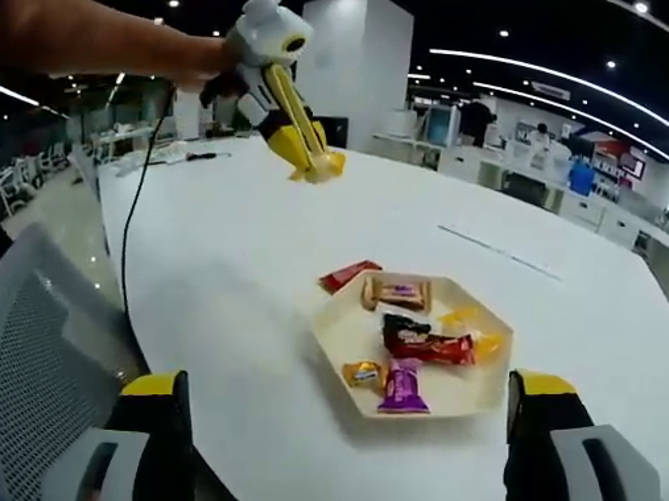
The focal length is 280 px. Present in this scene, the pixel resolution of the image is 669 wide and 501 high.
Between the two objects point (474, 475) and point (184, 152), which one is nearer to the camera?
point (474, 475)

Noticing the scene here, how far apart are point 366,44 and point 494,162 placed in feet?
5.966

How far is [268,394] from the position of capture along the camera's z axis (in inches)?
8.41

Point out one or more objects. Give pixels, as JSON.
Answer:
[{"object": "red packet", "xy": [350, 276]}]

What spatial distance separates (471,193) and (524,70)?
5187mm

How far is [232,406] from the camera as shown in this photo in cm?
19.7

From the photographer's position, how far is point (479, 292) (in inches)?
14.56

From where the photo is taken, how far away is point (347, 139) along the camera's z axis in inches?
109.91

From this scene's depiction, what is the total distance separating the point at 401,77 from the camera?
2.954m

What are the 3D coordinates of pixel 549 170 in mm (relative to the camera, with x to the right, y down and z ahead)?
(1831, -697, 1793)

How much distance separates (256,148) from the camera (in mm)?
1386

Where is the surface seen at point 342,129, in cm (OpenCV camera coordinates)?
(7.1, -126.5, 272.9)

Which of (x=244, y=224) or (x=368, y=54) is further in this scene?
(x=368, y=54)

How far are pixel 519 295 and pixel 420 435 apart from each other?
296 mm

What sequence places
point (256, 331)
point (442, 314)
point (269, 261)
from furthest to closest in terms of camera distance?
point (269, 261) > point (442, 314) > point (256, 331)

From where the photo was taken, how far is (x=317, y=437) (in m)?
0.182

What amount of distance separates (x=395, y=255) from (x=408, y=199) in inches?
13.14

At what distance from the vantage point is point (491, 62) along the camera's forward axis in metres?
3.862
